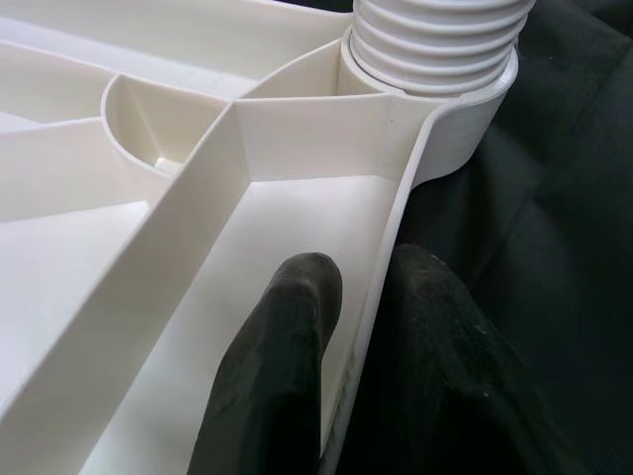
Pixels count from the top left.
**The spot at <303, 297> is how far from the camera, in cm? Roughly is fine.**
7 cm

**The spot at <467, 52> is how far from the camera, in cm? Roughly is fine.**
11 cm

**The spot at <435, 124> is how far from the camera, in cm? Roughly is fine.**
12 cm

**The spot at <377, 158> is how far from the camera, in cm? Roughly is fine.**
15 cm

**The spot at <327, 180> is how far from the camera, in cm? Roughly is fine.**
16 cm

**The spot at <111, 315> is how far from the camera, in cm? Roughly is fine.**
10 cm

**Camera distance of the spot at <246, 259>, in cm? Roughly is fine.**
14 cm

